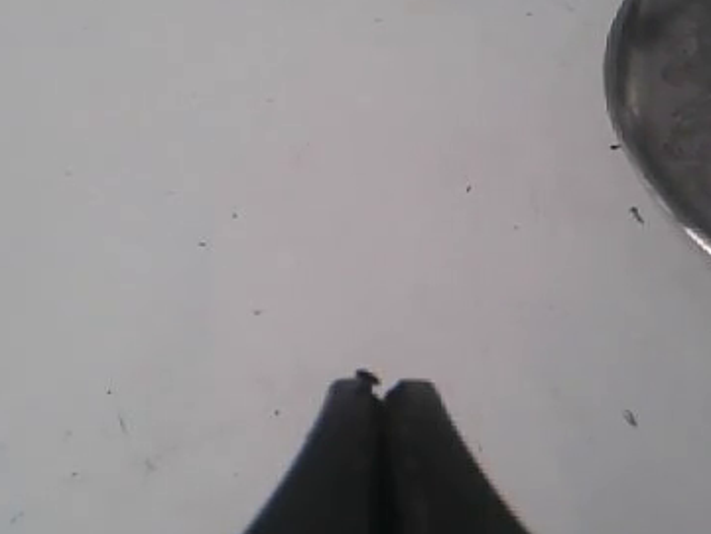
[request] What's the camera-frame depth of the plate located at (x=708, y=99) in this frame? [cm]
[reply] 33.1 centimetres
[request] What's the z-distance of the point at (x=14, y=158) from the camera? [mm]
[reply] 355 millimetres
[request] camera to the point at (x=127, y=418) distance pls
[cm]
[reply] 27.2 centimetres
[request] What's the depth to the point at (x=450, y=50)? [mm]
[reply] 375 millimetres
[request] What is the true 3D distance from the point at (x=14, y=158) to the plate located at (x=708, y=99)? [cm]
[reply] 24.8 centimetres
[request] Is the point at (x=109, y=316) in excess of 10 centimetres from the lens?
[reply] Yes
